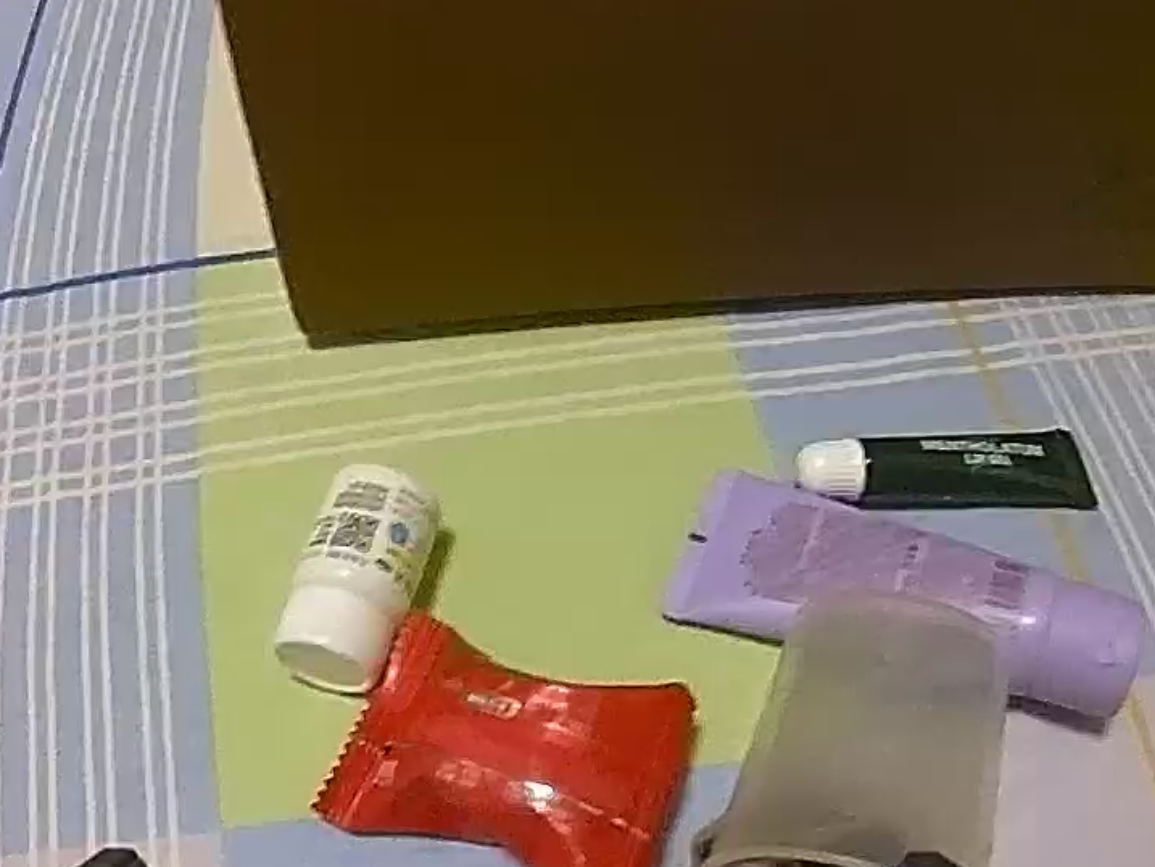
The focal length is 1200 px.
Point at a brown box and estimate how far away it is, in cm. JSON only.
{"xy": [801, 105], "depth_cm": 25.9}
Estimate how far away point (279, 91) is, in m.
0.24
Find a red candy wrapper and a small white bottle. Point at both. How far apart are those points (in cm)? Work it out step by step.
Red candy wrapper: pixel (479, 753), depth ≈ 24.1 cm
Small white bottle: pixel (363, 563), depth ≈ 26.1 cm
Gap across the image ≈ 4.6 cm
Depth gap = 26.1 − 24.1 = 2.0 cm
Total distance = √(gap across the image² + depth gap²) = √(4.6² + 2.0²) = 5.0 cm
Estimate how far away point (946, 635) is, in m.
0.24
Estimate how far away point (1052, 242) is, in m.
0.31
